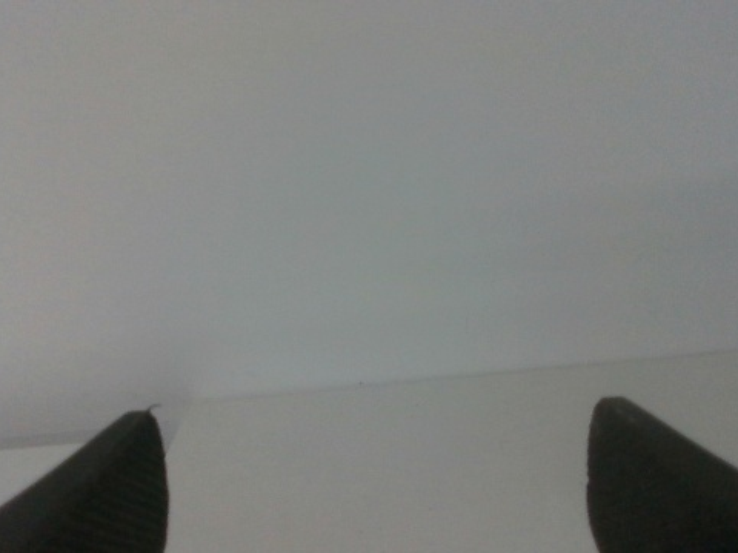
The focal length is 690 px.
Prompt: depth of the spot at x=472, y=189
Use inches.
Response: 24.3 inches

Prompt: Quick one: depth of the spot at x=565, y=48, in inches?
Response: 22.7 inches

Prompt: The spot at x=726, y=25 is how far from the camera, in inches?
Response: 22.4 inches

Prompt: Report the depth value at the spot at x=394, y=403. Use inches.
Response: 25.4 inches

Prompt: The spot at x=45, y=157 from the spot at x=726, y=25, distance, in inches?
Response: 22.9 inches

